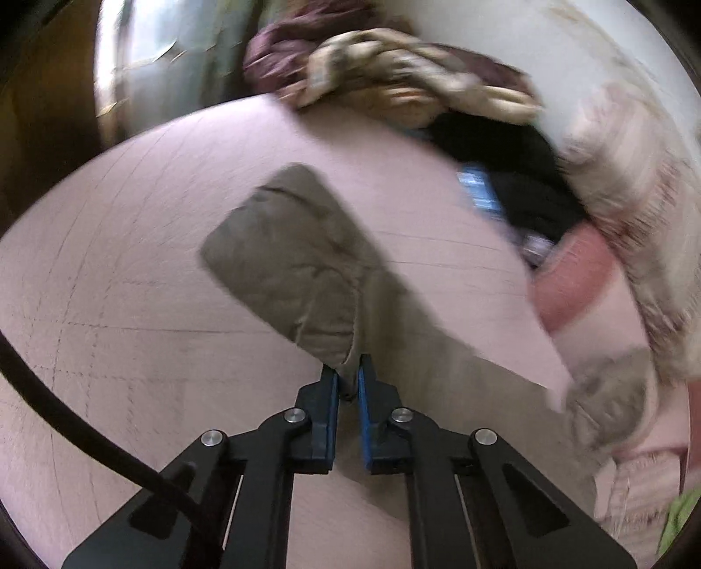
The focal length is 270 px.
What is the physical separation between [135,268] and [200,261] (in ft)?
0.18

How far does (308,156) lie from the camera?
286 millimetres

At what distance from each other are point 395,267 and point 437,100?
30.8cm

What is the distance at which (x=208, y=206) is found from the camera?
0.21m

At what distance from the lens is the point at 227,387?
16.2 centimetres

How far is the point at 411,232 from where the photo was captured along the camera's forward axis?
1.001ft

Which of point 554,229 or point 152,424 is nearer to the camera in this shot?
point 152,424

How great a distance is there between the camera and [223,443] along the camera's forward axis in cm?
6.0

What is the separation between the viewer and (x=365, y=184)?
0.30 m

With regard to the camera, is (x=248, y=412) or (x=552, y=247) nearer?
(x=248, y=412)

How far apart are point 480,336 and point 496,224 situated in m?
0.22

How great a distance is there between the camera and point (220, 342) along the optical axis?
0.567 feet

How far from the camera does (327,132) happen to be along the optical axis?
0.32 metres

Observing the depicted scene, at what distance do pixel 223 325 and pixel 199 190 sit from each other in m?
0.13

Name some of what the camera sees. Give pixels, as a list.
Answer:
- sleeve [298, 262]

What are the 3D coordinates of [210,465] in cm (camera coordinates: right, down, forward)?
(-3.5, 4.3, 5.1)

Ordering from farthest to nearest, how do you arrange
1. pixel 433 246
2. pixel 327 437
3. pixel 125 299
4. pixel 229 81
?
pixel 229 81 > pixel 433 246 > pixel 125 299 > pixel 327 437

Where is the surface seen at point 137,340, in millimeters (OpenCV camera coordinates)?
(-147, 33, 143)
